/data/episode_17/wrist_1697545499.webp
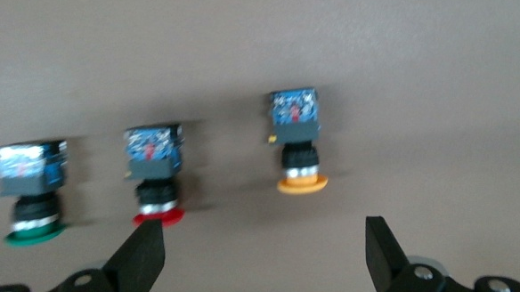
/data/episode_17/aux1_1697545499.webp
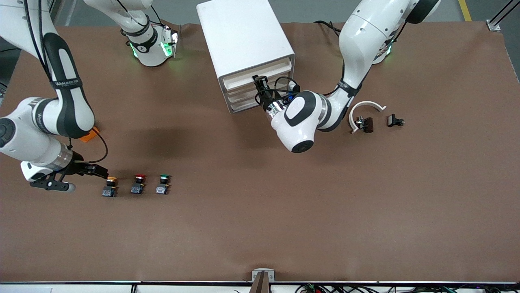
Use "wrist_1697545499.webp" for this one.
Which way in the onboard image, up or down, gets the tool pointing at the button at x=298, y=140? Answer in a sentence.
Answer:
For pointing at the button at x=298, y=140, the required shift in the wrist image is up.
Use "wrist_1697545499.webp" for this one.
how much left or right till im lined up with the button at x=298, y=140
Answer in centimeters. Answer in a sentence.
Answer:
In the left-right direction, the button at x=298, y=140 is displaced from the claw by 2.1 centimeters to the right.
